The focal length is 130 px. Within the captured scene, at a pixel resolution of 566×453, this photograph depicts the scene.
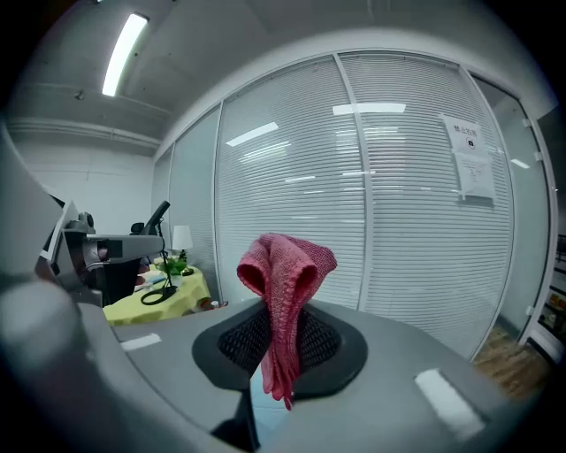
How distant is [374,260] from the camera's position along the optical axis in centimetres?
64.4

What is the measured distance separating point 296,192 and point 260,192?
26.7cm

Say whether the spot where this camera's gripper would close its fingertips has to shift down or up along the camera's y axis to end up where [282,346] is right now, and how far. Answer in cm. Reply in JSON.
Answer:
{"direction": "down", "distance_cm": 3.8}

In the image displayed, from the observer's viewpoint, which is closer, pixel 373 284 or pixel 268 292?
pixel 268 292

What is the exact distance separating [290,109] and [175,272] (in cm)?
132.9

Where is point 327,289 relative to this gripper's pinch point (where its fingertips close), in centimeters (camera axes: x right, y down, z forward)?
(27.8, 33.0, 64.9)

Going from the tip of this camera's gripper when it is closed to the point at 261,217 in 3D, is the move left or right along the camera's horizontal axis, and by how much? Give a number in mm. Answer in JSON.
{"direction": "left", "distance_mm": 147}

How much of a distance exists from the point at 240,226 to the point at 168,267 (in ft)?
1.87

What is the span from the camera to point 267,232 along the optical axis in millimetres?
910

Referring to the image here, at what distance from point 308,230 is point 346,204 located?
0.26 meters

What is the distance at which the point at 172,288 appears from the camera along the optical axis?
0.62 m

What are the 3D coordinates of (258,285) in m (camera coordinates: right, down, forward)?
(-0.018, 0.043, 0.094)

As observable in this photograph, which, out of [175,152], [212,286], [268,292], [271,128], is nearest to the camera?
[268,292]

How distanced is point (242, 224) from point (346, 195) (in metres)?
0.74

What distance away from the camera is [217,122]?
1.09 meters

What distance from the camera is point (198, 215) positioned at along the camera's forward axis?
4.093ft

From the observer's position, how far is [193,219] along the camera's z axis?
1297 mm

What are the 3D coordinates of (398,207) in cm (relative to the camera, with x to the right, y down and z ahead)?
(61.2, -10.6, 58.0)

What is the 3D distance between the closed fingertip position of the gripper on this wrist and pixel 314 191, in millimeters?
731

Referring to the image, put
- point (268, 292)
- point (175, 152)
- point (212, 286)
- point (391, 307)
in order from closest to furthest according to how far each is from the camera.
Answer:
point (268, 292), point (391, 307), point (212, 286), point (175, 152)

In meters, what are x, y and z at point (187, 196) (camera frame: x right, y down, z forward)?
(-1.101, -0.352, 1.335)

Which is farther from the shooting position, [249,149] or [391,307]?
[249,149]

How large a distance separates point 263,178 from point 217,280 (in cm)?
100.6

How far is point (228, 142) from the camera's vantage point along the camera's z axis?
1.02 metres

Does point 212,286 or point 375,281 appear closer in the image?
point 375,281

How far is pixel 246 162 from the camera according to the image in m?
0.95

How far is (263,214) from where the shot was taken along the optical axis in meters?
0.91
